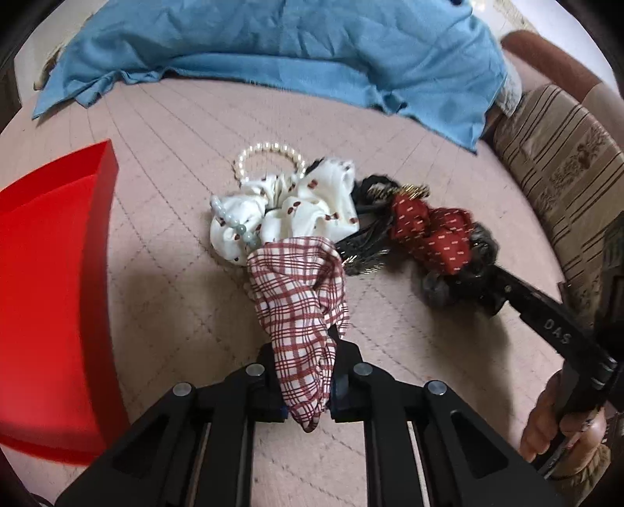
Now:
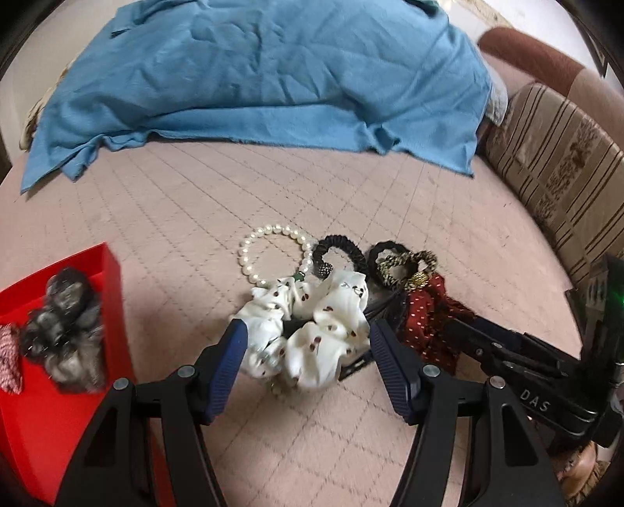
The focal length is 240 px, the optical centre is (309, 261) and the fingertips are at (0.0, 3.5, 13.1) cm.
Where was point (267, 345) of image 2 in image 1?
[245, 222]
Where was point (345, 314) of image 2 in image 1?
[328, 189]
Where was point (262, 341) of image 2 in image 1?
[240, 216]
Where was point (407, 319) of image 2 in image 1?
[394, 226]
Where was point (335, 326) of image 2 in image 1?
[317, 201]
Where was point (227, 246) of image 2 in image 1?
[224, 156]
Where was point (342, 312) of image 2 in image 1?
[326, 186]
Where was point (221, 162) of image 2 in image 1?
[231, 96]
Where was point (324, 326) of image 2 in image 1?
[310, 202]
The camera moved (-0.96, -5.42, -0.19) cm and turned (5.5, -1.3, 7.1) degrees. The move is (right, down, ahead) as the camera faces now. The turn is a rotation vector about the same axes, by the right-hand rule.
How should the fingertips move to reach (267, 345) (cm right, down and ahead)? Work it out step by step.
In image 1: (245, 222)
Lens distortion: small
Without the rotation = (245, 222) rotated by (-5.5, 1.3, -7.1) degrees = (249, 253)
Parallax in y = 253 - 345 = -92 px
Pixels from centre = 253 - 261 = -8 px
Depth = (focal length · move down - pixels from centre · move ahead) / parallax = (240 · (-5.42) - (-8) · (-0.19)) / (-92) = (-1300.8 - 1.52) / (-92) = -1302.32 / (-92) = 14.2 cm
Right of the camera ≈ -2.6 cm
Down from the camera ≈ 5.2 cm
Offset = (right, down, depth) - fingertips = (-2.6, 5.2, 14.2) - (0.0, 3.5, 13.1) = (-2.6, 1.7, 1.1) cm
Between the fingers? no
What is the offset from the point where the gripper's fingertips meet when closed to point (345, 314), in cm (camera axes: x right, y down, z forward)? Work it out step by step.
In image 1: (328, 189)
Lens distortion: small
Without the rotation = (328, 189) rotated by (-5.5, 1.3, -7.1) degrees = (326, 211)
Parallax in y = 211 - 314 = -103 px
Pixels from centre = 211 - 261 = -50 px
Depth = (focal length · move down - pixels from centre · move ahead) / parallax = (240 · (-5.42) - (-50) · (-0.19)) / (-103) = (-1300.8 - 9.5) / (-103) = -1310.3 / (-103) = 12.7 cm
Right of the camera = (x - centre x) · depth / focal length = (345 - 309) · 12.7 / 240 = 1.9 cm
Down from the camera = (y - centre y) · depth / focal length = (314 - 261) · 12.7 / 240 = 2.8 cm
Offset = (right, down, depth) - fingertips = (1.9, 2.8, 12.7) - (0.0, 3.5, 13.1) = (1.9, -0.7, -0.4) cm
Between the fingers? yes
